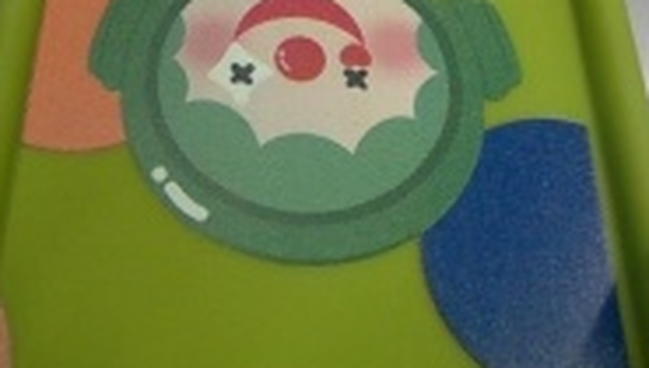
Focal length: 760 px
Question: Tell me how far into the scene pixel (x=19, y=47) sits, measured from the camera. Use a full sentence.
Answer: Looking through the camera, pixel (x=19, y=47) is about 3.0 in away.

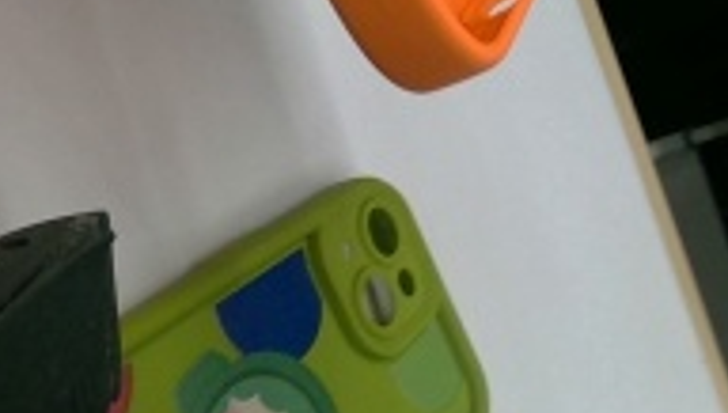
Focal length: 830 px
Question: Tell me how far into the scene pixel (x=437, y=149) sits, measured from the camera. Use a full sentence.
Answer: Looking through the camera, pixel (x=437, y=149) is about 10.2 in away.

